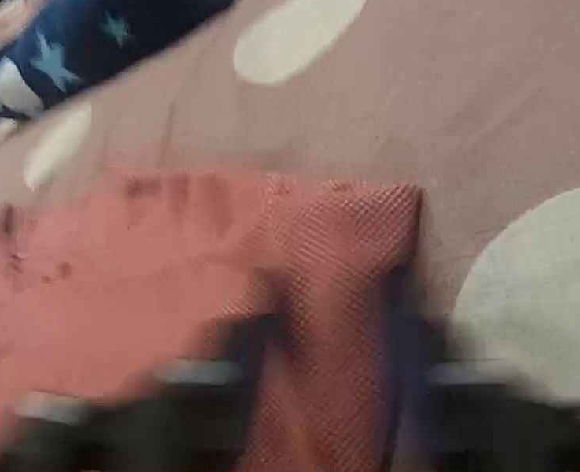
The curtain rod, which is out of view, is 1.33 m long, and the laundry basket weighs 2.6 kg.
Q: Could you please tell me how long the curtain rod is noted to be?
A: 1.33 m
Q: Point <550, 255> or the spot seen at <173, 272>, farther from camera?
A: The spot seen at <173, 272>
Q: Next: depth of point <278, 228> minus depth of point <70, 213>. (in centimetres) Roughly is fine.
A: -10 cm
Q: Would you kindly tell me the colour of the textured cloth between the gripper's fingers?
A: Salmon pink.
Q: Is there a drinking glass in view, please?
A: No, there is no drinking glass in view.
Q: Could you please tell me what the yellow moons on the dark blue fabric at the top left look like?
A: They're light blue stars, not yellow moons.
